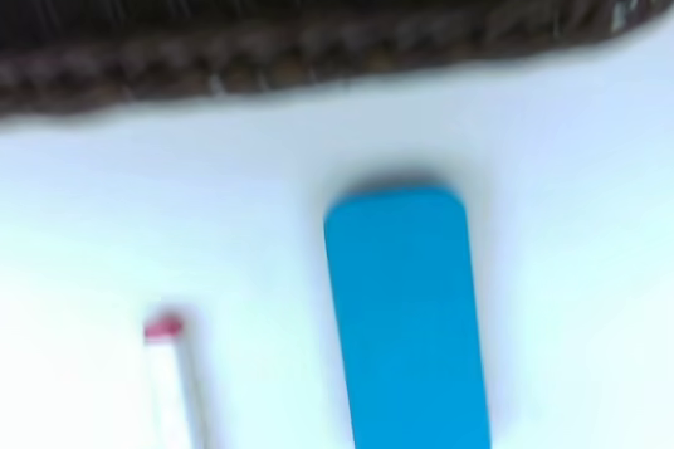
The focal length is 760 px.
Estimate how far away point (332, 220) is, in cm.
25.6
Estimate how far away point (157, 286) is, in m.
0.275
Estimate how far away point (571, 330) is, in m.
0.280
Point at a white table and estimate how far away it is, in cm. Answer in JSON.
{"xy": [654, 230], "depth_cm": 27.2}
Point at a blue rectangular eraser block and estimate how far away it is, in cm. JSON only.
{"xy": [405, 335], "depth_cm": 26.4}
